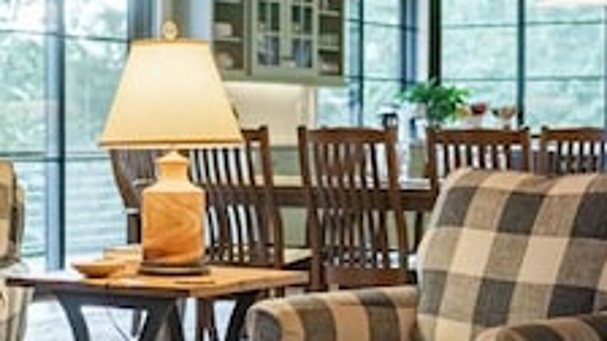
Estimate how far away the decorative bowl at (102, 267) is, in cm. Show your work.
Edges: (72, 266), (127, 266)
True size ≈ 14.6 cm
Size in pixels = 127 - 72 = 55 px
Focal length ≈ 1550 px
Depth = focal length · true size / size in pixels = 1550 · 14.6 / 55 = 411.5 cm
